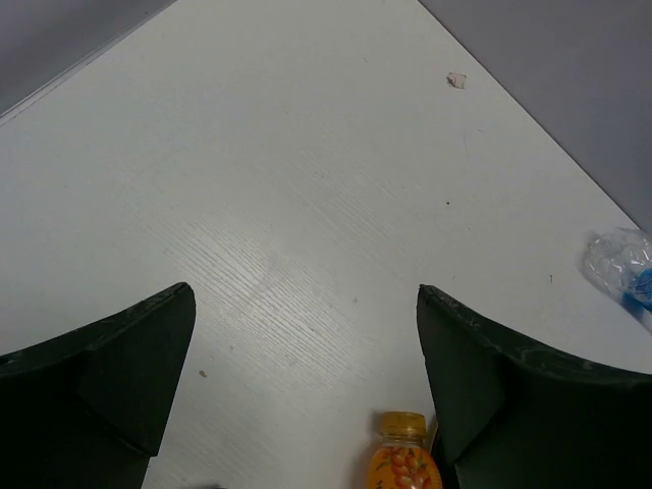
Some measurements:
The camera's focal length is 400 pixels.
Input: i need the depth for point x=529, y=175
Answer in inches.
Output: 19.5 in.
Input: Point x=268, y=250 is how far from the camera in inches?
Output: 14.4 in.
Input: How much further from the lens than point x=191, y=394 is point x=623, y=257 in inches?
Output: 8.0 in.
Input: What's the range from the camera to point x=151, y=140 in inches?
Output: 13.8 in.
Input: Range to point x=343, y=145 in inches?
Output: 16.3 in.
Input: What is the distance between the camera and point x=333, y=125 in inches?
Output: 16.3 in.
